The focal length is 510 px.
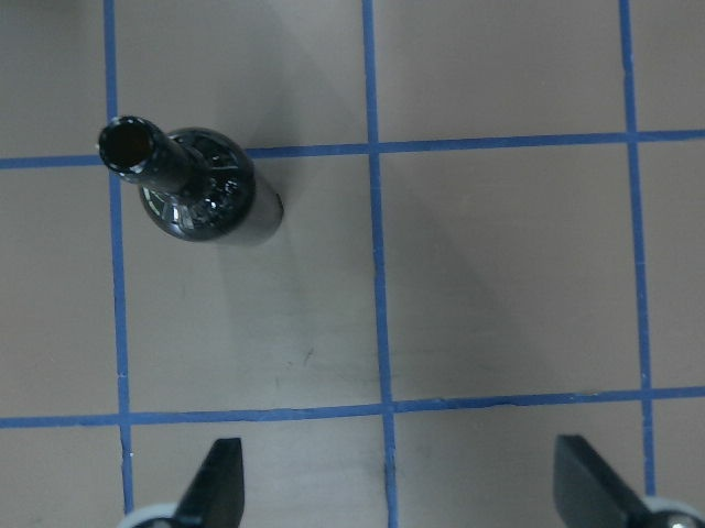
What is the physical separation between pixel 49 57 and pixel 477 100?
1.311 ft

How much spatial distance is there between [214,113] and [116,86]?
0.309ft

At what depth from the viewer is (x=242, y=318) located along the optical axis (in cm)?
47.0

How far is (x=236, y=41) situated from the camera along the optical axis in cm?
47.2

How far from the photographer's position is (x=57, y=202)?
47.0 cm

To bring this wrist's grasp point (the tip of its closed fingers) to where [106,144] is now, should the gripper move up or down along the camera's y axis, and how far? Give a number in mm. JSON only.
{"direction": "up", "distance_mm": 110}

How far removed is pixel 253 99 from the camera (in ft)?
1.548

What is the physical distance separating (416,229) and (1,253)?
1.261 feet

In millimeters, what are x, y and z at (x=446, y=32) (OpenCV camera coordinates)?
(83, -215, 474)

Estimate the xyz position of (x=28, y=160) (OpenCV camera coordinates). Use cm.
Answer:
(-30.4, -9.6, 47.0)

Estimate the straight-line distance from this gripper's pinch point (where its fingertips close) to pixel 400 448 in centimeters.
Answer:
33.1

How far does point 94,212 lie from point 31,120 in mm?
104

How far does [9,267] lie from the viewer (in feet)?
1.537

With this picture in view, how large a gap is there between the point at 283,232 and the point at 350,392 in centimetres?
16.0

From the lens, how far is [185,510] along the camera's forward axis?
111 mm

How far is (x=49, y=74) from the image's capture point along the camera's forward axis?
1.543 ft

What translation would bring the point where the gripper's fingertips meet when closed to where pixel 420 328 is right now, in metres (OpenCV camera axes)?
(0.046, 0.002, 0.311)

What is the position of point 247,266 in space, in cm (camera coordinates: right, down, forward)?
(-10.2, 0.3, 47.1)

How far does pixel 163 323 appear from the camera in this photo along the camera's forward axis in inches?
18.48

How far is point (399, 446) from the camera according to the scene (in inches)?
18.52

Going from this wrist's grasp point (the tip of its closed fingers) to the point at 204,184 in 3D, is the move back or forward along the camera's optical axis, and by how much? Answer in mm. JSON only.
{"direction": "forward", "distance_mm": 121}

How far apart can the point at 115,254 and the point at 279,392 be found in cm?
19.8
